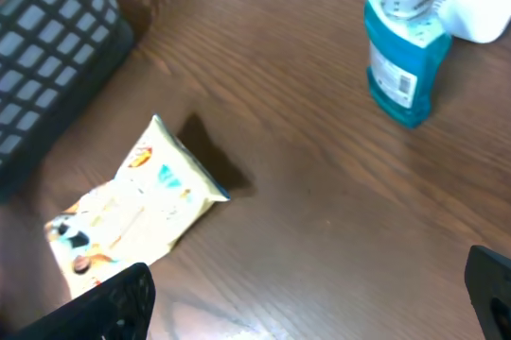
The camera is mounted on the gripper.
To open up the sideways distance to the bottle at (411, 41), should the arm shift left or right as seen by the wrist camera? Left.
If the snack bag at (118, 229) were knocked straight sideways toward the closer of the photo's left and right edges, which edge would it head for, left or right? Left.
